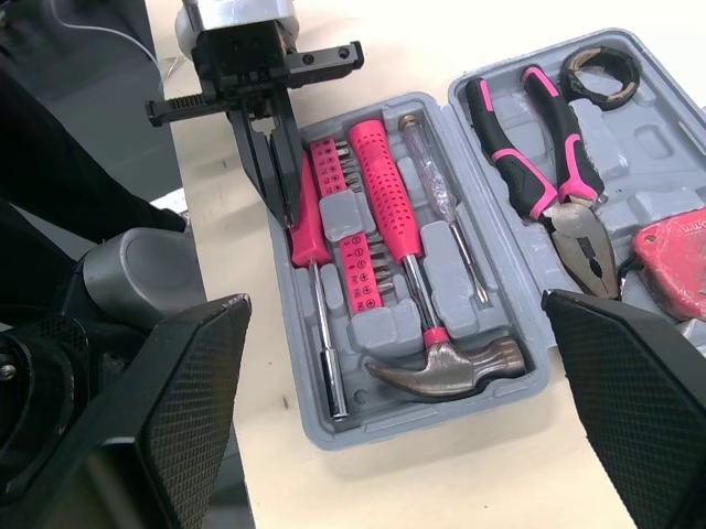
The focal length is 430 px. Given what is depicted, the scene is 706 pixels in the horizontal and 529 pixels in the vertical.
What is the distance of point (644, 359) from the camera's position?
65 mm

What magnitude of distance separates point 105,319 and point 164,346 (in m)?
0.353

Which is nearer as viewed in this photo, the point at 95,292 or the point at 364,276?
the point at 364,276

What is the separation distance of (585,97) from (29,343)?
378 mm

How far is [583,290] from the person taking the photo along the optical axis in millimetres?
215

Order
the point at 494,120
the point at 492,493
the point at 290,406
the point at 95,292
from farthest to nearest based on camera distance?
the point at 95,292
the point at 494,120
the point at 290,406
the point at 492,493

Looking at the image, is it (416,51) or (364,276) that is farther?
(416,51)

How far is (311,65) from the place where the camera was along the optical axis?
223 millimetres

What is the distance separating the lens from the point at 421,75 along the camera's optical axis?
315 mm

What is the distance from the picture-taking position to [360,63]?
0.229 meters

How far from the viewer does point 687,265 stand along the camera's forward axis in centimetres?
20.1

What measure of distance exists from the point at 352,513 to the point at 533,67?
27.2 cm

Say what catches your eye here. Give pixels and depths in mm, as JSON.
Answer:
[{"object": "tape roll", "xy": [601, 55], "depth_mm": 273}, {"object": "pink-and-black pliers", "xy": [515, 175], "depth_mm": 239}, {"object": "nut driver", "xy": [305, 226], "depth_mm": 248}, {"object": "hammer", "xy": [389, 211], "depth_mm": 247}, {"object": "tool case", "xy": [308, 380], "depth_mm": 219}, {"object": "pink bit strip", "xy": [353, 238], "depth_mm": 246}]

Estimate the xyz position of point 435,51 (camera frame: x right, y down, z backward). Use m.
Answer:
(0.059, -0.161, -0.324)

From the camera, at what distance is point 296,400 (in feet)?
0.755

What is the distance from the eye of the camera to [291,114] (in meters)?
0.233

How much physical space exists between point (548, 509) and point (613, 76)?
252mm

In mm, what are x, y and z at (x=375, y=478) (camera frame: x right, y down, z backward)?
(9, 102, -207)
